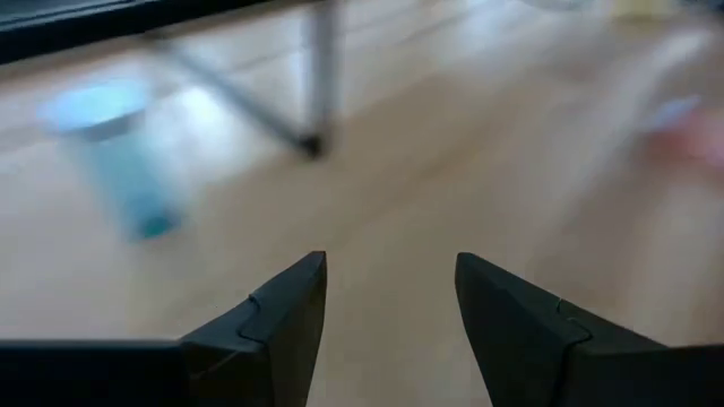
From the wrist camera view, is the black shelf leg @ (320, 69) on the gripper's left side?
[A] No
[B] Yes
[B]

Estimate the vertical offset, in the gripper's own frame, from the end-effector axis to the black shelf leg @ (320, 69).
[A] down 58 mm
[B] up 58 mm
[B]

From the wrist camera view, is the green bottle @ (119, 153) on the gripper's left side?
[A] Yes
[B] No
[A]

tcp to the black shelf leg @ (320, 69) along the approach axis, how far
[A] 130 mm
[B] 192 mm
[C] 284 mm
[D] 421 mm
[B]

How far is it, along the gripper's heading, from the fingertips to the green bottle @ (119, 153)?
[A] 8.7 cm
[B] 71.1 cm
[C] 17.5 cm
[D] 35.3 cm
[A]

